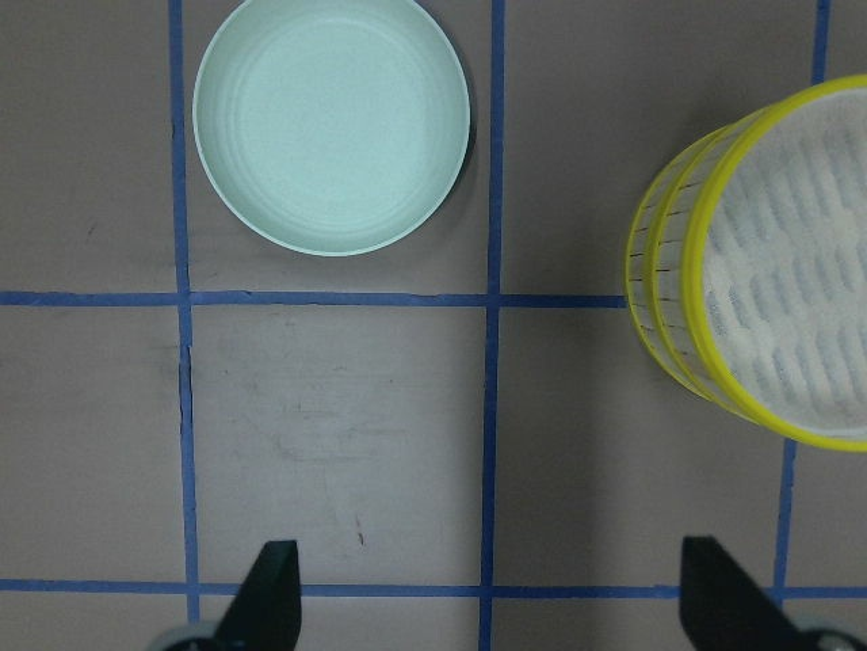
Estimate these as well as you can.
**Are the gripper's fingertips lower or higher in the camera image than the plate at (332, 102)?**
lower

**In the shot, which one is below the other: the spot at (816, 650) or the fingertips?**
the spot at (816, 650)

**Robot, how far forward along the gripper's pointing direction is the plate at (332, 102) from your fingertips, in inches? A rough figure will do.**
13 inches

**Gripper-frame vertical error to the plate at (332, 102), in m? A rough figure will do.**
0.19 meters up

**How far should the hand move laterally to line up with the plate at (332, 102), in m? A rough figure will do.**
0.09 meters to the left

